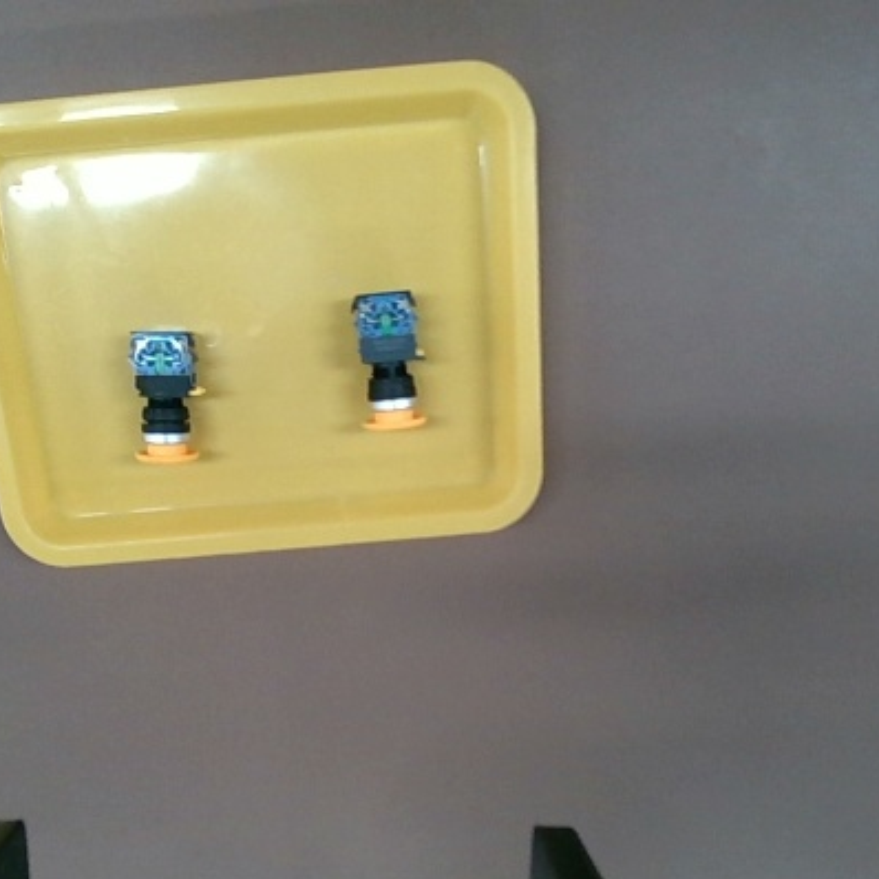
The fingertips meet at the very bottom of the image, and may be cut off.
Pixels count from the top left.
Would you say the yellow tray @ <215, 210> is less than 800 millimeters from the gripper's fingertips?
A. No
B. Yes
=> B. Yes
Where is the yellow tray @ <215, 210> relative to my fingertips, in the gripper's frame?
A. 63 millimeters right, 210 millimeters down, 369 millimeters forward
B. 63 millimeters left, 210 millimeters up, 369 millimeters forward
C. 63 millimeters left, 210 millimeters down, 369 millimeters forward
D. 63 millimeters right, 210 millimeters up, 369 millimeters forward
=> B. 63 millimeters left, 210 millimeters up, 369 millimeters forward
